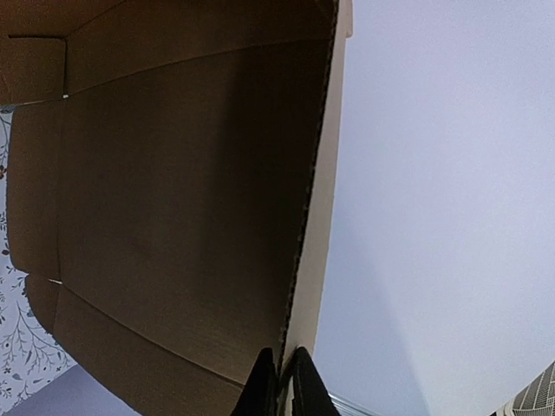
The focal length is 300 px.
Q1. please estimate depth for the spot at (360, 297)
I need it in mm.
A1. Approx. 591 millimeters

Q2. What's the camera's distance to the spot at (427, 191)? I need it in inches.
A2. Approx. 19.5 inches

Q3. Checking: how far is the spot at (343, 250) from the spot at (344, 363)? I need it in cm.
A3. Approx. 30.6 centimeters

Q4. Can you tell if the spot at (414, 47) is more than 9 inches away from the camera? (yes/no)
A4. Yes

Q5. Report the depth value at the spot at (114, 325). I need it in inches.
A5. Approx. 7.7 inches

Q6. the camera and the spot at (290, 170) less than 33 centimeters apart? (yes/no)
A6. Yes

